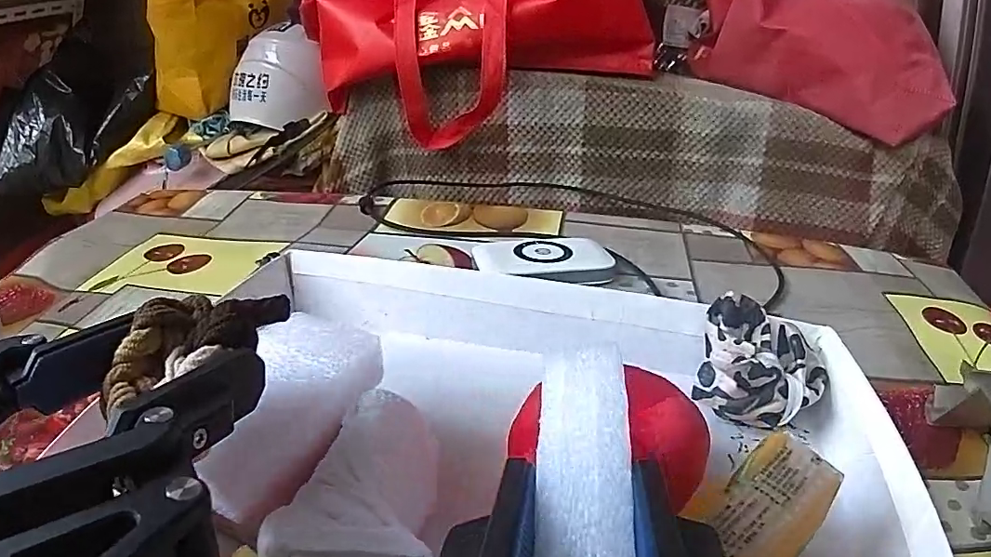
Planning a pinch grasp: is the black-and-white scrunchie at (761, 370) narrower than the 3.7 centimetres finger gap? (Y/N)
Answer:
N
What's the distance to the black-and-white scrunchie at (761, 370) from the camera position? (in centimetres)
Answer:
23.1 centimetres
